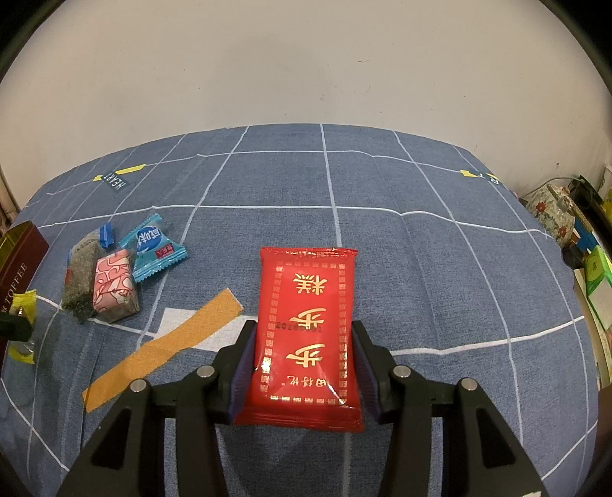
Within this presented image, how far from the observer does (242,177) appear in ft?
0.779

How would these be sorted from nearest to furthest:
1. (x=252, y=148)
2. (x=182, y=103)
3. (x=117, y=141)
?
1. (x=252, y=148)
2. (x=182, y=103)
3. (x=117, y=141)

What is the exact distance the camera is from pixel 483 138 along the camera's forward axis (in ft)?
1.037

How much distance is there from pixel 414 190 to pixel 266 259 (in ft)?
0.607

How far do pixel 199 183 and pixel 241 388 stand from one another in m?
0.226

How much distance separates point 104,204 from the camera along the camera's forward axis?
226 mm

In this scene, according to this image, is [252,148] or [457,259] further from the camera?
[252,148]

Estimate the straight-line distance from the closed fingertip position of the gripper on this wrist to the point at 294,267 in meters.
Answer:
0.035

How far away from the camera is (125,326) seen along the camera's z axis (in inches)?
4.86

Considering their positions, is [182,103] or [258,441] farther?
[182,103]

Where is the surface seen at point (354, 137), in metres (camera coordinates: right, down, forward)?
(0.080, -0.193, 0.315)

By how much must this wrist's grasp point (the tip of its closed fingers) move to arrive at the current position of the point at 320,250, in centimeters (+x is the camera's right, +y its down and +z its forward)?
(1.0, -4.5, 1.3)

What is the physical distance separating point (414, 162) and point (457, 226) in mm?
133

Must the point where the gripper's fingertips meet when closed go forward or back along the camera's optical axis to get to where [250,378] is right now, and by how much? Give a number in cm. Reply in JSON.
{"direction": "back", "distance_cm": 3.3}

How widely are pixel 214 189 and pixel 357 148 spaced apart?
0.650 ft

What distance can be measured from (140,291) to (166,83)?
399mm

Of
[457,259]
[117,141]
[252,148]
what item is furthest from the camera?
[117,141]

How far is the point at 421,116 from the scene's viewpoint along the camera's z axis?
0.318m

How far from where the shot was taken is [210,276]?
0.152 meters

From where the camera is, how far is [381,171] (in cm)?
24.8

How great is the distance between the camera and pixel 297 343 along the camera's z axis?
0.108m

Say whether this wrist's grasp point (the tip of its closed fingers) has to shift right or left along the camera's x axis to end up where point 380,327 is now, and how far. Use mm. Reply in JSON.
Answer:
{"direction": "right", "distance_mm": 44}

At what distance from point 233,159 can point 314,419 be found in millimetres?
288

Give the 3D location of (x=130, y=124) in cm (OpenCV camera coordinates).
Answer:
(-36.2, -29.5, 32.9)

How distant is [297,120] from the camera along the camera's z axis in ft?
1.152

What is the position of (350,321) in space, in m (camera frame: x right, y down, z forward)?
(0.025, 0.029, 0.115)

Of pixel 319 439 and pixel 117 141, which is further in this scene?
pixel 117 141
